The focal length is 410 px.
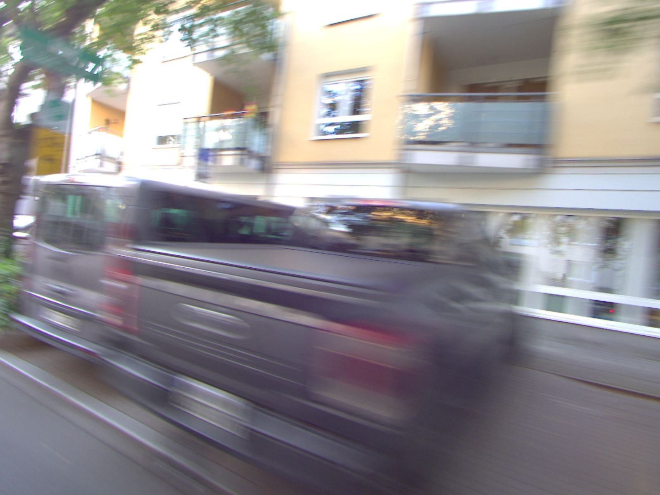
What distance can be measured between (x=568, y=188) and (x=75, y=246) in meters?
7.78

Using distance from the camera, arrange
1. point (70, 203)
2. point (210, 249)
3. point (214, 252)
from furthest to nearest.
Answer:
point (70, 203) > point (210, 249) > point (214, 252)

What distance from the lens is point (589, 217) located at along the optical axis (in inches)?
295

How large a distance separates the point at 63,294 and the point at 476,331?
3668mm

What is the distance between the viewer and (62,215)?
384 centimetres

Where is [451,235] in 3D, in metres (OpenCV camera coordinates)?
(0.99, -0.09, 3.34)

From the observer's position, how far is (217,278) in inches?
76.2

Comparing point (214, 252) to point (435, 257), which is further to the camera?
point (435, 257)

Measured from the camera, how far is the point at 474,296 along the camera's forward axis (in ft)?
10.0

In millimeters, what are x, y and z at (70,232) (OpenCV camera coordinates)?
(-2438, -134, 3763)

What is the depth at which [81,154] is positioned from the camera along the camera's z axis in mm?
15166

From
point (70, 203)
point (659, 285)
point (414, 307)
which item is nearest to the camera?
point (414, 307)

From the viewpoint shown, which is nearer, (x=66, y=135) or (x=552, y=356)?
(x=66, y=135)

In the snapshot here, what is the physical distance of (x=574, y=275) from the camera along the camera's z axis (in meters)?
7.63

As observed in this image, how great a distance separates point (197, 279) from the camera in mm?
2100

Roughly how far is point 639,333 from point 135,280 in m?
7.75

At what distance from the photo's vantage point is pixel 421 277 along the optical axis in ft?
8.04

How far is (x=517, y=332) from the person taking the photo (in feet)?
17.8

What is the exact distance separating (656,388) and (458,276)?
4109mm

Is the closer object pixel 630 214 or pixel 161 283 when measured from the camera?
pixel 161 283

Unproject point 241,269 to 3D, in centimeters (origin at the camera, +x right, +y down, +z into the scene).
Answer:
(-47, 12, 215)

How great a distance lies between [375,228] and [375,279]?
87.9 inches

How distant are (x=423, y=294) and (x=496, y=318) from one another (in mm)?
1864
